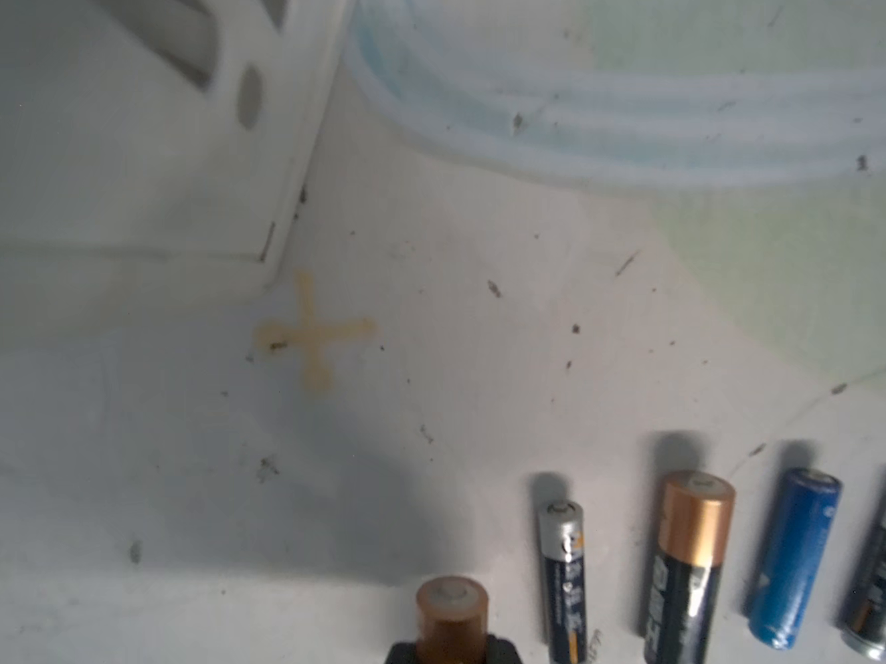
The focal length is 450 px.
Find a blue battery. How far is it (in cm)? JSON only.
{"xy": [810, 490], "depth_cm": 10.3}
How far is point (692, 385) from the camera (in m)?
0.102
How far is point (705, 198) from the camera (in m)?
0.092
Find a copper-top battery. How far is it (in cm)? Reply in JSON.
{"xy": [698, 499], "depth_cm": 9.7}
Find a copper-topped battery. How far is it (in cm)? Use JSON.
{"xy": [453, 596], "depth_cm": 8.6}
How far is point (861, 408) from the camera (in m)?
0.107
